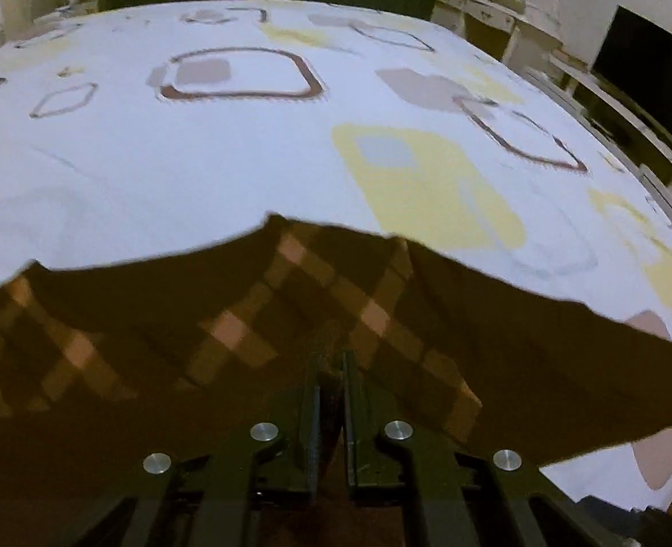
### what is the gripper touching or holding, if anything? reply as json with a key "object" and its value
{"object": "brown garment with a plaid pattern"}

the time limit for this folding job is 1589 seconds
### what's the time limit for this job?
1589 seconds

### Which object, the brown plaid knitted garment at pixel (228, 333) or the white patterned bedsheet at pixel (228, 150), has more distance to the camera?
the white patterned bedsheet

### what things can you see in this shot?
a brown garment with a plaid pattern on a white patterned bedsheet, with a dark screen and some furniture in the background and the gripper in front.

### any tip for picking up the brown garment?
pinch a raised fold and lift gently

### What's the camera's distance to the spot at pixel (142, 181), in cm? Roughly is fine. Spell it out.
twenty-seven centimetres

